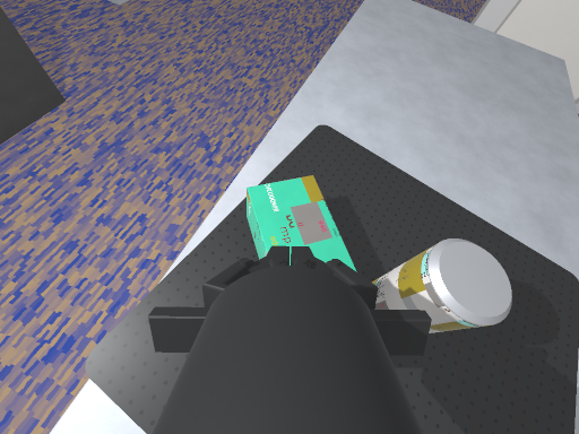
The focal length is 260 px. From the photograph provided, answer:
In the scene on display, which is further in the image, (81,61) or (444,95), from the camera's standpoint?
(81,61)

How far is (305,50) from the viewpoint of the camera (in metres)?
1.620

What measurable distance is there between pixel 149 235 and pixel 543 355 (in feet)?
3.277

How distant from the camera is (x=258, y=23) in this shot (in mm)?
1685

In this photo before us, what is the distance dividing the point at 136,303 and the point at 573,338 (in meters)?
0.958

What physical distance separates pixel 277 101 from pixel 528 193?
47.14 inches

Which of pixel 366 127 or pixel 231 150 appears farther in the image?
pixel 231 150

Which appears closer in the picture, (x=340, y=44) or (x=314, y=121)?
(x=314, y=121)

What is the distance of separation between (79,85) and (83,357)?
1177 mm

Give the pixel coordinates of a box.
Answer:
(294, 219)

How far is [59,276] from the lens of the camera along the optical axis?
0.809m

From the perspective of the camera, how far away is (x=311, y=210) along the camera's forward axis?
9.78 inches

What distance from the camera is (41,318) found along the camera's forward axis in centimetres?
75.1

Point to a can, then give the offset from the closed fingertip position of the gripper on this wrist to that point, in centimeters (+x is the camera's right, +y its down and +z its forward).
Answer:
[449,286], offset (9.1, 1.3, 0.6)

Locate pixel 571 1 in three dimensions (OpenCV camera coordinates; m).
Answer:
(0.926, -0.707, 0.849)

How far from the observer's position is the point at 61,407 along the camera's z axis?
0.667 m

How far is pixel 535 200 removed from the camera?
1.265 feet

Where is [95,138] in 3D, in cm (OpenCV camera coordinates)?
(-80.4, -32.6, 107.2)

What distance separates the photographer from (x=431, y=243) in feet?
1.051
